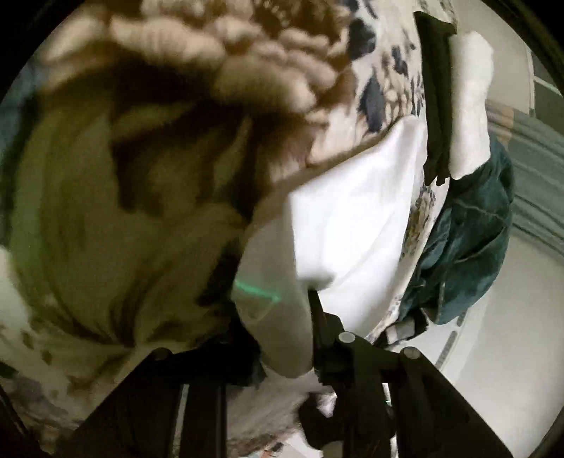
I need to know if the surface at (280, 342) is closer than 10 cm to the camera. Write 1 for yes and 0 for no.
1
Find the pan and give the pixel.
Pan not visible.
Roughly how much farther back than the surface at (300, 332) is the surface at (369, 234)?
7.1 cm.
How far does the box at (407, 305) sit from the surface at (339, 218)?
Can't see any box.
